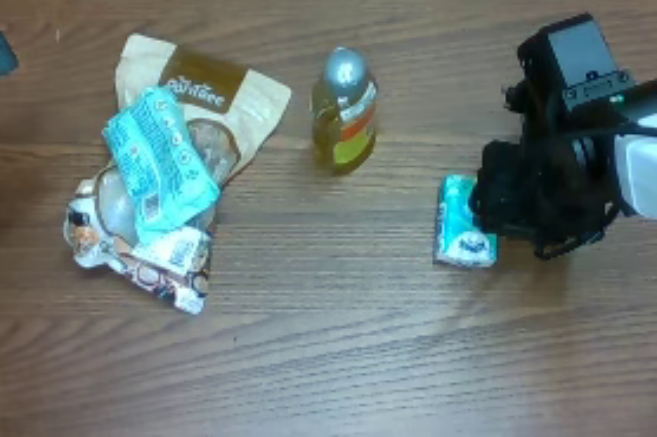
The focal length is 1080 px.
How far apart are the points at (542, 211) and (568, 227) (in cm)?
3.9
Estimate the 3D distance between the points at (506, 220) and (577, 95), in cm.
13.0
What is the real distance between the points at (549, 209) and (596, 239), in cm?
6.5
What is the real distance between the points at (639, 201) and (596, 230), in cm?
19.7
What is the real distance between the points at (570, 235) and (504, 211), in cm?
5.7
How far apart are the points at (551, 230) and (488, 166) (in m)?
0.069
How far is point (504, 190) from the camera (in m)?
0.819
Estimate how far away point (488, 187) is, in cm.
81.5
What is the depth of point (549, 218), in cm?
80.3
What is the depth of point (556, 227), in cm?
82.3
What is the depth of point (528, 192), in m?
0.802
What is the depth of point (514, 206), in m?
0.817
